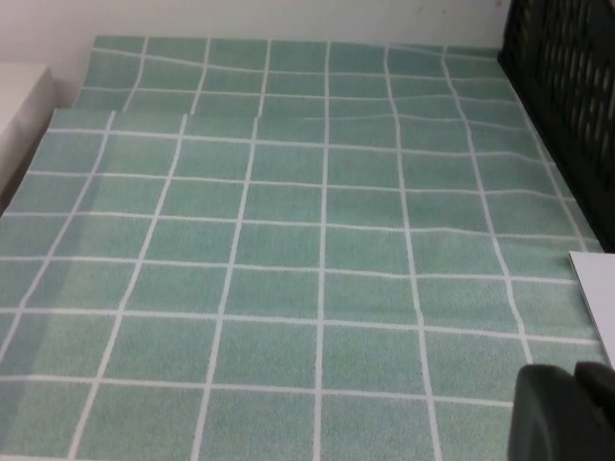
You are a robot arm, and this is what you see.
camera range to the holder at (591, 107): 44.3 centimeters
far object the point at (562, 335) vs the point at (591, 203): The point at (591, 203)
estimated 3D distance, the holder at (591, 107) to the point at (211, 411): 30.3 centimeters
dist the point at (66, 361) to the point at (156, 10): 33.3 centimeters
